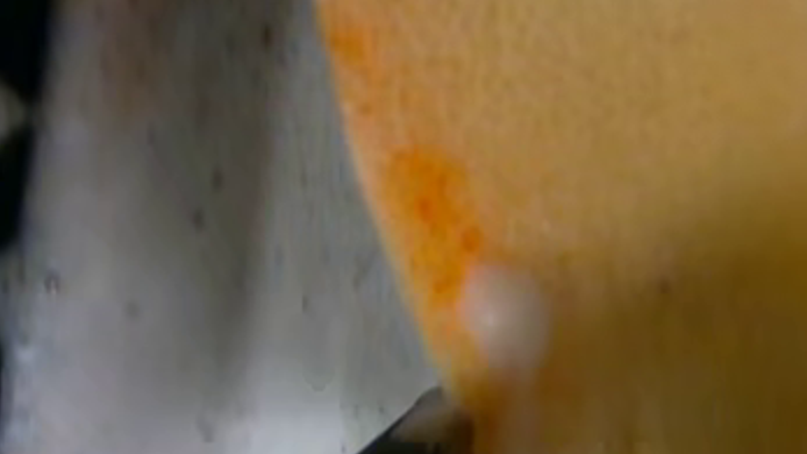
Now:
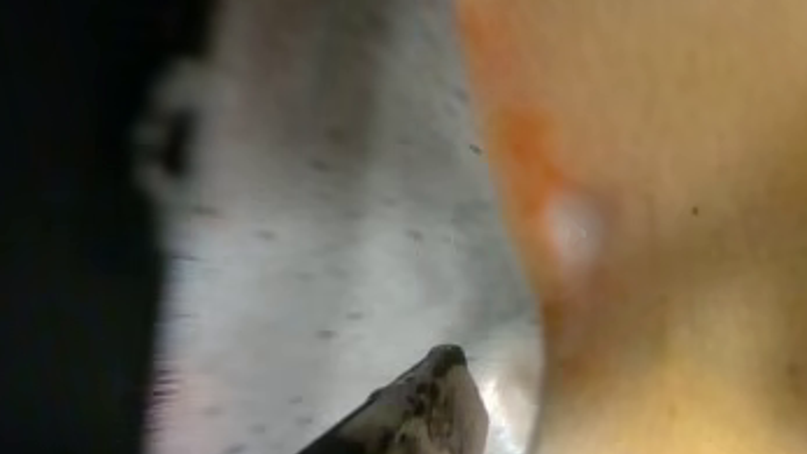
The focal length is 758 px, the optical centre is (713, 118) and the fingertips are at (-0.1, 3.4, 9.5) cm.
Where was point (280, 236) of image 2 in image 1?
[147, 310]
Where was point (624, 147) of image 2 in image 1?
[568, 199]
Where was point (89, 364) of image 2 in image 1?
out of view
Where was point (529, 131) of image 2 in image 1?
[434, 182]
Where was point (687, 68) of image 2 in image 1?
[648, 85]
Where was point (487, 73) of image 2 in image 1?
[370, 102]
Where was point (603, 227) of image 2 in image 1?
[545, 310]
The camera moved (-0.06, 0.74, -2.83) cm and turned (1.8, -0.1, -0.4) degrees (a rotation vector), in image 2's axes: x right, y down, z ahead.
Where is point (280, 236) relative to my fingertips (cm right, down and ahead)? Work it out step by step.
Match in image 1: (147, 310)
Lens distortion: small
Without the rotation = (147, 310) rotated by (-1.8, 0.1, 0.4) degrees = (143, 331)
Parallax in x = 143 - 280 = -137 px
Pixels from centre = 143 - 713 = -570 px
Depth = (focal length · move right - pixels from centre · move ahead) / parallax = (758 · (-0.06) - (-570) · (-2.83)) / (-137) = (-45.48 - 1613.1) / (-137) = -1658.58 / (-137) = 12.1 cm
Right of the camera = (x - centre x) · depth / focal length = (280 - 713) · 12.1 / 758 = -6.9 cm
Down from the camera = (y - centre y) · depth / focal length = (236 - 118) · 12.1 / 758 = 1.9 cm
Offset = (right, down, depth) - fingertips = (-6.9, 1.9, 12.1) - (-0.1, 3.4, 9.5) = (-6.8, -1.5, 2.6) cm
Would the fingertips close on that exact spot? no
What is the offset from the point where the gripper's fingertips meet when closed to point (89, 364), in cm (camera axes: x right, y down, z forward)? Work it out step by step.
Match in image 1: out of view, so can't triangulate
Depth by eye ≈ 11.5 cm
Right of the camera = (x - centre x) · depth / focal length = (89 - 713) · 11.5 / 758 = -9.5 cm
Down from the camera = (y - centre y) · depth / focal length = (364 - 118) · 11.5 / 758 = 3.7 cm
Offset = (right, down, depth) - fingertips = (-9.5, 3.7, 11.5) - (-0.1, 3.4, 9.5) = (-9.4, 0.3, 2.0) cm
Would the fingertips close on that exact spot? no
